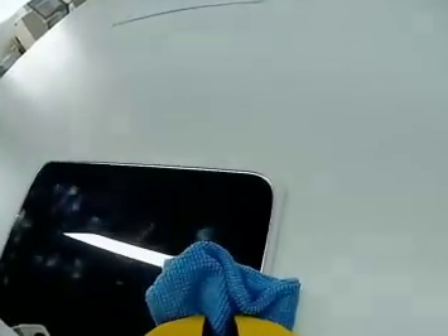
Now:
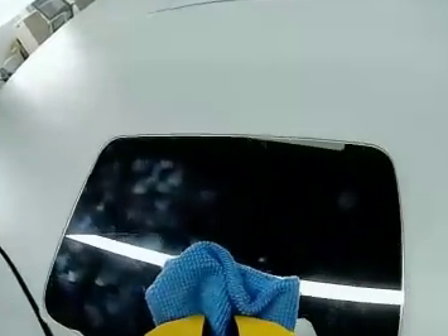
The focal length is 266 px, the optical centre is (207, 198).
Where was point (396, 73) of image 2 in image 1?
[330, 83]
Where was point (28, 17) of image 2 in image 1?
[26, 15]
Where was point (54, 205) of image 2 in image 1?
[6, 220]
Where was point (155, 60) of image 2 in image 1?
[100, 80]
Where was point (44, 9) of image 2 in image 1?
[41, 8]
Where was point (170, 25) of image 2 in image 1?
[125, 40]
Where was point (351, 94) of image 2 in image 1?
[263, 112]
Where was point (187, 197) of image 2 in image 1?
[85, 223]
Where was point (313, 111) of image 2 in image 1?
[214, 135]
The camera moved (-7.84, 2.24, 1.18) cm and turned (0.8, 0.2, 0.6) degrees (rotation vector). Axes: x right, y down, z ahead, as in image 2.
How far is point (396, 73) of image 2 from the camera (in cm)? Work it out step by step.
Match in image 1: (330, 83)
Lens distortion: too large to triangulate
Depth ≈ 18.8 cm
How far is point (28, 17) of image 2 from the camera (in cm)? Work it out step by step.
Match in image 1: (26, 15)
Lens distortion: too large to triangulate
Depth ≈ 248.6 cm
